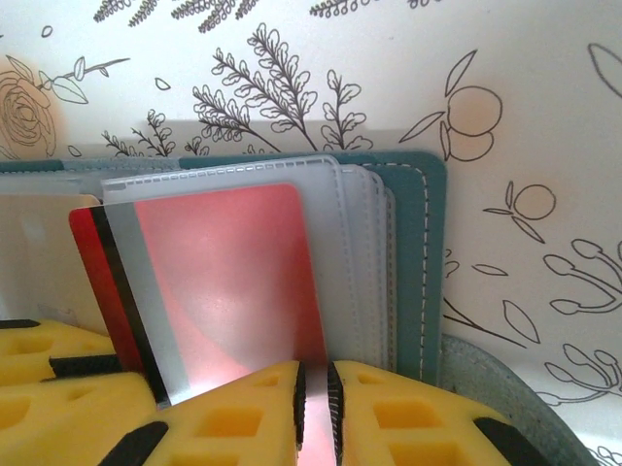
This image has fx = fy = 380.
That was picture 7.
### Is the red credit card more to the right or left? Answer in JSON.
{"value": "left"}

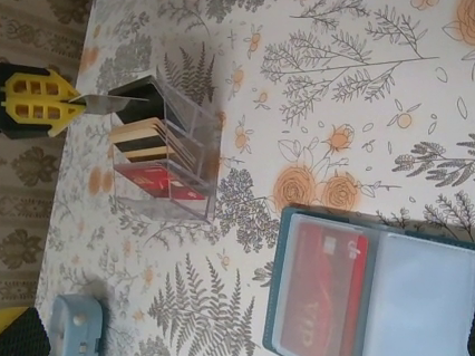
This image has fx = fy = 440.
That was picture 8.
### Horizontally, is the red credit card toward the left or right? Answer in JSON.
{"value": "right"}

